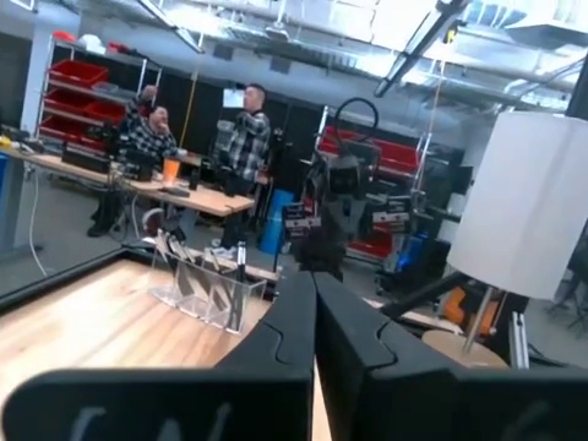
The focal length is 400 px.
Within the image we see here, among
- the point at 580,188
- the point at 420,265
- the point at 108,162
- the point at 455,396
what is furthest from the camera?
the point at 420,265

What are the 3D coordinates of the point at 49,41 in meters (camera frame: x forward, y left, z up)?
(4.358, 2.768, 2.032)

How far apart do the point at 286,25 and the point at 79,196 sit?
9.326 feet

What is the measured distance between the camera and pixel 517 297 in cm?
70.2

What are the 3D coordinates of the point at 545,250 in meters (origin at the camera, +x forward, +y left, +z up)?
(0.550, -0.342, -0.041)

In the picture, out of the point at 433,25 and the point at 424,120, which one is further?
the point at 424,120

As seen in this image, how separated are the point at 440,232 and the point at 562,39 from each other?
1.919 m

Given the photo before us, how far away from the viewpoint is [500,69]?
3.844 meters

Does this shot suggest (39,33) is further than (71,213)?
Yes

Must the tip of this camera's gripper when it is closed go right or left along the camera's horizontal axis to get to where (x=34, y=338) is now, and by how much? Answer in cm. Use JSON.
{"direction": "left", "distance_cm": 30.5}

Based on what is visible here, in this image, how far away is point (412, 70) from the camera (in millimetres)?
4289

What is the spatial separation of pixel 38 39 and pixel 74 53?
0.421 metres

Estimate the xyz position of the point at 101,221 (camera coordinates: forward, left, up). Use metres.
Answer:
(3.263, 1.624, -0.006)

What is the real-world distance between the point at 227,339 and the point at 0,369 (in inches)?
10.66

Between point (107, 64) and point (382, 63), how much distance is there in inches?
120.91

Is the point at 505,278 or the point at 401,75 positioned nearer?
the point at 505,278

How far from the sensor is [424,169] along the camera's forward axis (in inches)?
159.81

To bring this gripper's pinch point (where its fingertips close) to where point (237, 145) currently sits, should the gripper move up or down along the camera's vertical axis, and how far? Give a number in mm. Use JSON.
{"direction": "up", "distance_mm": 624}

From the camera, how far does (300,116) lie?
13.939 ft

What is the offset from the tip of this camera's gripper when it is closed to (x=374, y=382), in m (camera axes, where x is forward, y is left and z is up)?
(-0.052, -0.006, -0.003)

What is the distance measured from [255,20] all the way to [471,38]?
7.237 ft

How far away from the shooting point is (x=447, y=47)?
12.790ft

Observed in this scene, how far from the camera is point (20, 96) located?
4.287m

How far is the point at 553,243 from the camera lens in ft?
1.802

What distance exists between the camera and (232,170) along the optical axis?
8.432ft

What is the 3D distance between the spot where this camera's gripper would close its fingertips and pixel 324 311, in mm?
26

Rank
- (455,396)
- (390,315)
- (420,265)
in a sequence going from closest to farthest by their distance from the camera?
(455,396) → (390,315) → (420,265)
